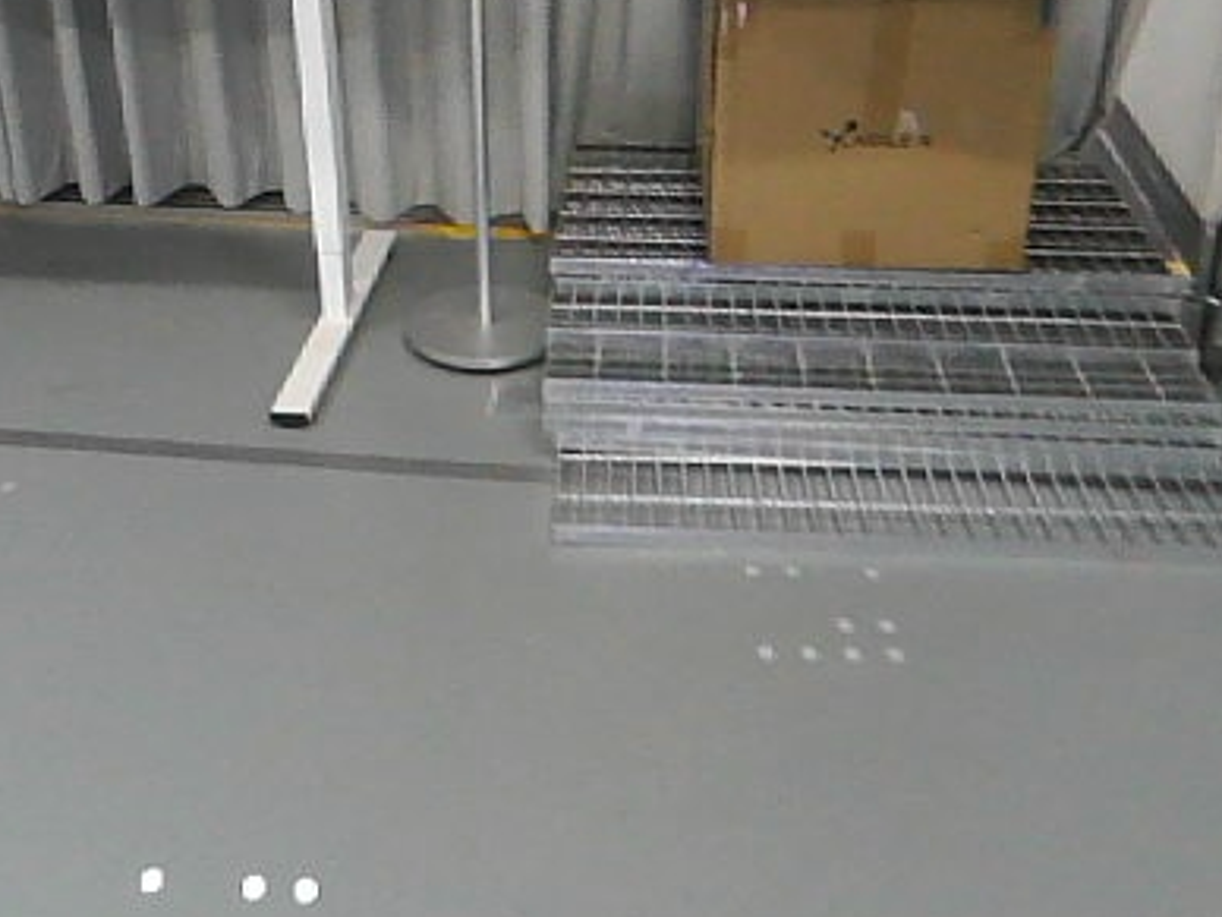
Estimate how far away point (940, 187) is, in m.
2.35
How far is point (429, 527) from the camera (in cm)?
217.7
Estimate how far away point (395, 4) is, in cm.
293.9
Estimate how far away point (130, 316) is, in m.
2.67
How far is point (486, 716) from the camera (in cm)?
187.3
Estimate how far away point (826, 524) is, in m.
2.21
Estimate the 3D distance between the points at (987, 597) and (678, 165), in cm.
113.2
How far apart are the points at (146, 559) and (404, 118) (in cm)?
117.8
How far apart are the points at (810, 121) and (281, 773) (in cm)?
118.2
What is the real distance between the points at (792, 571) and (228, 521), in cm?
81.0
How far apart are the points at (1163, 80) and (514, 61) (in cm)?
129.5
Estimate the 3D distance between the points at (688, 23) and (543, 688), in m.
1.49
